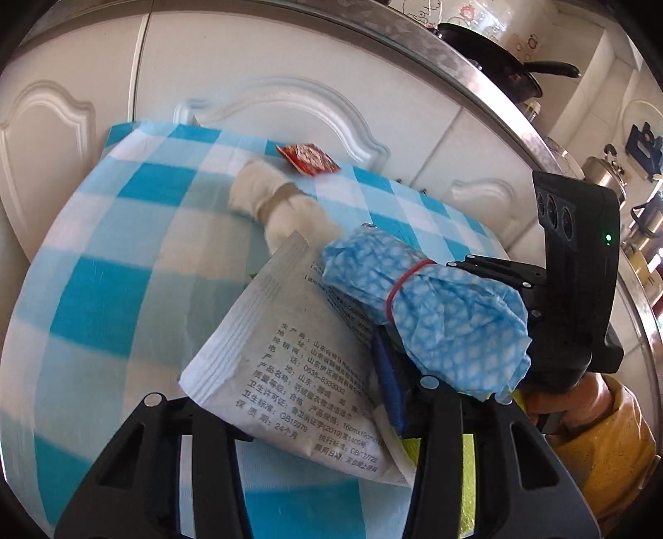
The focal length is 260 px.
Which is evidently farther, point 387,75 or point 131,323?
point 387,75

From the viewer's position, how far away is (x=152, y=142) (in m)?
0.190

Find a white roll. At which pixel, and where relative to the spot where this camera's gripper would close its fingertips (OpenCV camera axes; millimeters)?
(274, 203), offset (-35, -78, 28)

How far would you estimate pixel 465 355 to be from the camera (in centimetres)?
7.6

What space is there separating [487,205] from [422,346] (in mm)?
475

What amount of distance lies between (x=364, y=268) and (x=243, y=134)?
9.72 inches

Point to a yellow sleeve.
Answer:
(601, 435)

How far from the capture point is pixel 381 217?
10.24 inches

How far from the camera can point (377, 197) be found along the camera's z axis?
28.4 cm

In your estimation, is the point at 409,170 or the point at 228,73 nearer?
the point at 228,73

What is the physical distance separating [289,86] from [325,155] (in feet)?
0.309

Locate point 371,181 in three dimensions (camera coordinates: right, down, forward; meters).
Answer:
(0.056, -0.114, 0.308)

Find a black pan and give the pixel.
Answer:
(489, 58)

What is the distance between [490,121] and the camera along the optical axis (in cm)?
27.4

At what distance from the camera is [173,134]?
0.688 feet

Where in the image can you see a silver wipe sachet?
(290, 365)

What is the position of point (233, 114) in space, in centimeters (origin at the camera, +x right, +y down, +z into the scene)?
(-11.0, -18.1, 24.0)

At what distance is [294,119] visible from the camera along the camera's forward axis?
0.263 metres

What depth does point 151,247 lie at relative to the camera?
129 mm

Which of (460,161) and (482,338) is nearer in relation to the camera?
(482,338)

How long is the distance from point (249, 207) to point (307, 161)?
0.326 feet

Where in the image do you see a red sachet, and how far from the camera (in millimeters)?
(309,160), 241 millimeters

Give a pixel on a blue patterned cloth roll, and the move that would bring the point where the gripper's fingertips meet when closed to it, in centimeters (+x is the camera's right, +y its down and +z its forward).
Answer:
[427, 307], offset (3.8, -2.1, -4.1)
